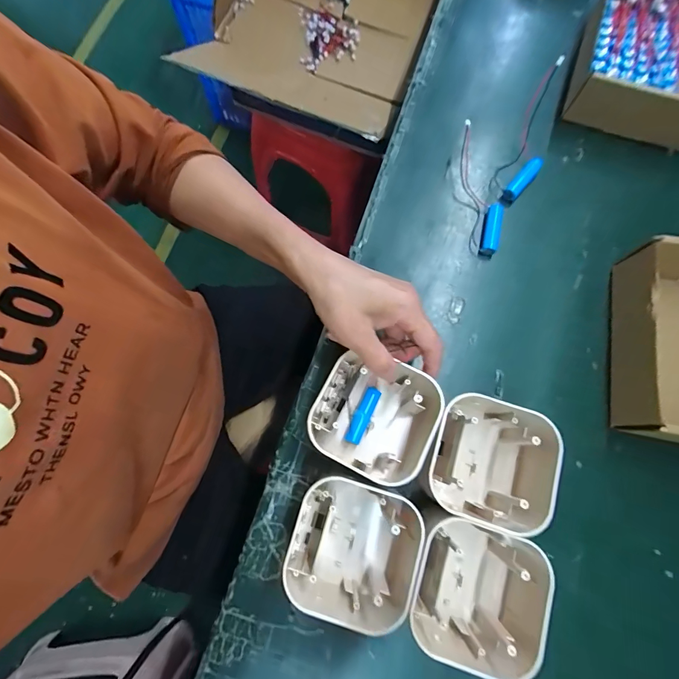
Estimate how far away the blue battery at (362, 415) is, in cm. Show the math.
Edge pixels: (374, 386), (350, 444)
True size ≈ 5.5 cm
Size in the image = sqrt((374 - 350)^2 + (444 - 386)^2) = 63 px
Focal length ≈ 370 px
Distance = focal length * true size / size in the image = 370 * 5.5 / 63 = 32.3 cm
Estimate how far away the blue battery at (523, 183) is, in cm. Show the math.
Edge pixels: (540, 158), (502, 203)
True size ≈ 6.2 cm
Size in the image = sqrt((540 - 502)^2 + (203 - 158)^2) = 59 px
Distance = focal length * true size / size in the image = 370 * 6.2 / 59 = 38.9 cm
